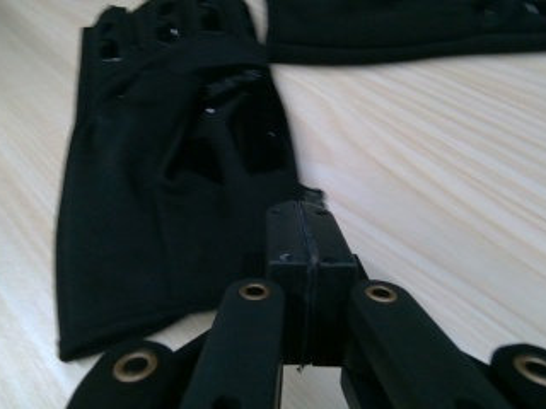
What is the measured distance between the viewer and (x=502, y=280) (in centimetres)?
13.6

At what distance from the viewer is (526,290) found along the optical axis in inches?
5.27

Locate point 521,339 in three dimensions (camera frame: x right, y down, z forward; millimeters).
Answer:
(82, 45, 126)

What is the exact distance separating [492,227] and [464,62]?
0.316 ft

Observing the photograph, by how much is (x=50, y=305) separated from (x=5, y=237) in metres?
0.040

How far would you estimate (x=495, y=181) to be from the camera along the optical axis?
0.157 metres

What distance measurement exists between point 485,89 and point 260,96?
0.110 metres

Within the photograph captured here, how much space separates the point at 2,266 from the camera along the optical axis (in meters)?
0.144

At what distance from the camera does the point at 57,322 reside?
0.123m

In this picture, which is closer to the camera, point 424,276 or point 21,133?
point 424,276

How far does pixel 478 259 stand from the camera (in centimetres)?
14.0

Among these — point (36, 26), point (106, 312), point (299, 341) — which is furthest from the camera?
point (36, 26)

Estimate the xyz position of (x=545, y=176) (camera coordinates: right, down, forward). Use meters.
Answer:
(0.113, -0.012, 0.158)

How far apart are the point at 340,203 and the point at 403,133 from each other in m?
0.049

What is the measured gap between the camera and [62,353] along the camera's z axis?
11.9cm

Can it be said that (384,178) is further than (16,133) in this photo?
No

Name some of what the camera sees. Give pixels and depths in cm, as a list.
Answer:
- black fingerless glove (171, 171): 15.0 cm

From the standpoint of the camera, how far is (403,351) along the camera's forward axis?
0.180ft
